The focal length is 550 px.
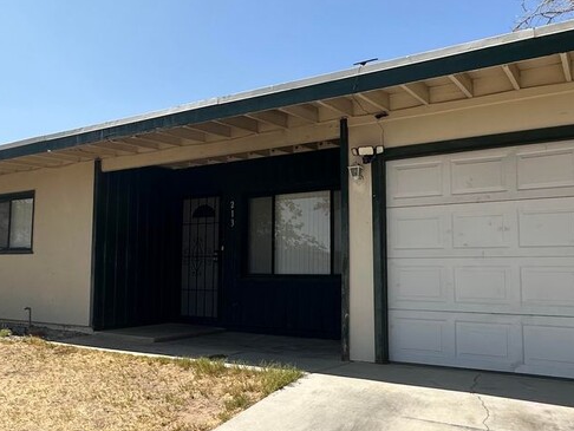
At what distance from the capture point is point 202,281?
9672mm

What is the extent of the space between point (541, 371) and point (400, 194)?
221cm

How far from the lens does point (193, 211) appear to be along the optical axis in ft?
32.2

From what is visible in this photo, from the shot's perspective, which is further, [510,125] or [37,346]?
[37,346]

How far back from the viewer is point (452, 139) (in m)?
5.92

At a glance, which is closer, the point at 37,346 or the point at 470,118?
the point at 470,118

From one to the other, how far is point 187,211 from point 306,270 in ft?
8.83

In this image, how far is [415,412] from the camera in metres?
4.23

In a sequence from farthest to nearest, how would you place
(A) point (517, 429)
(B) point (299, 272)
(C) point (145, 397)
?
(B) point (299, 272)
(C) point (145, 397)
(A) point (517, 429)

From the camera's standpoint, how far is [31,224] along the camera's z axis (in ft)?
31.5

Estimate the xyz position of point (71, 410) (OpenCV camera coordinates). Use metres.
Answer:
(-1.81, 1.63, 4.35)

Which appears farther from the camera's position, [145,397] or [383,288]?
[383,288]

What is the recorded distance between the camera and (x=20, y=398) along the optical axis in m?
4.67

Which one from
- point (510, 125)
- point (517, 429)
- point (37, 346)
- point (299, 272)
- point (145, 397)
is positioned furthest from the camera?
point (299, 272)

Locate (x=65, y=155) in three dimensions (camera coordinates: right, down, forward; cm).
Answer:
(-369, -97, 873)

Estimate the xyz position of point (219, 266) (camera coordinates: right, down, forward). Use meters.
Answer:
(-1.23, 0.91, 9.45)

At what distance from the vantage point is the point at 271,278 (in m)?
8.77

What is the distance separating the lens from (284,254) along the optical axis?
875cm

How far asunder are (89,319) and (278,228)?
3.36 metres

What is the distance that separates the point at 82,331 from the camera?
844cm

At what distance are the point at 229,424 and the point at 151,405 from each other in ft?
2.89

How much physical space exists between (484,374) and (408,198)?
6.38 ft

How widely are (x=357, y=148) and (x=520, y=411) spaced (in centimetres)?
327
